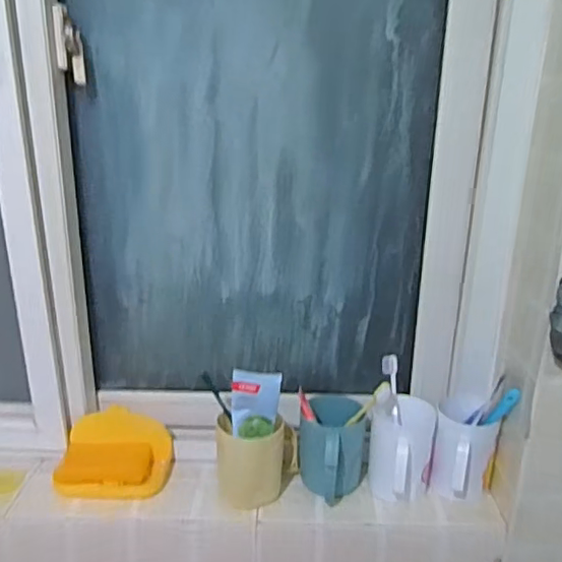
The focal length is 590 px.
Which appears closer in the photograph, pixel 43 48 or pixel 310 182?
pixel 43 48

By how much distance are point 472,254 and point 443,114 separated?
0.565 ft

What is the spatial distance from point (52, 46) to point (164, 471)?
522mm

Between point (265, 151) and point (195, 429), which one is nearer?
point (265, 151)

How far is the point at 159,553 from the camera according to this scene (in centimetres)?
69.8

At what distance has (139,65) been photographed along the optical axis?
0.712m

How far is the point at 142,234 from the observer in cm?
76.6

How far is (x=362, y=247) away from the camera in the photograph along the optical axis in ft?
2.529

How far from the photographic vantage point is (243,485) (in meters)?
0.685

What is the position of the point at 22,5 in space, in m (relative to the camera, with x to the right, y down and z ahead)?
(-0.268, -0.285, 0.640)

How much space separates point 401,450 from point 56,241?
481 mm

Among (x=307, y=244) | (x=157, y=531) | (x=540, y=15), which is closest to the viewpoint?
(x=540, y=15)

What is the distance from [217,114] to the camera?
2.372 ft

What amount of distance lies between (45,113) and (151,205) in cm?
15.6

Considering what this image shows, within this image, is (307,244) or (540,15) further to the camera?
(307,244)

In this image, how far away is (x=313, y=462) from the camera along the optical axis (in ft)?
2.301

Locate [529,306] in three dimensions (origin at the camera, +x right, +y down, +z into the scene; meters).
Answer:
(0.269, 0.028, 0.631)

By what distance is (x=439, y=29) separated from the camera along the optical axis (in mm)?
687

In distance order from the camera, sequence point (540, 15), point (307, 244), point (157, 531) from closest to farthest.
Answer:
point (540, 15) → point (157, 531) → point (307, 244)

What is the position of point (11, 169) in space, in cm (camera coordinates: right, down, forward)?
(-30.0, -12.3, 67.5)

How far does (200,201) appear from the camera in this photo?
753mm

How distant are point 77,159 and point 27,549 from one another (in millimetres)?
484

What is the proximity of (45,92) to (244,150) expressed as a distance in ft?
0.751
